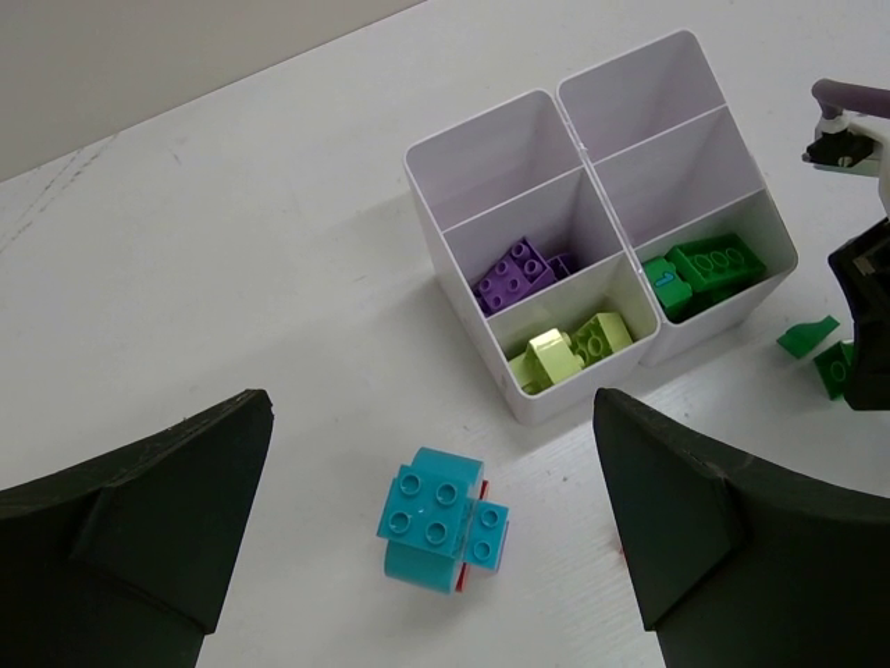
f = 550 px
Question: Would a move to the left bring the gripper in line with the white tray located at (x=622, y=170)? Return a boolean.
Answer: false

Question: Is the purple brick located at (x=520, y=272) left or right of the robot hand?
Answer: right

Question: How far does the hand have to reach forward to get level with the white tray?
Answer: 20.7 centimeters

Question: I need to center on the green brick located at (x=715, y=263). Shift left or right?
Answer: right

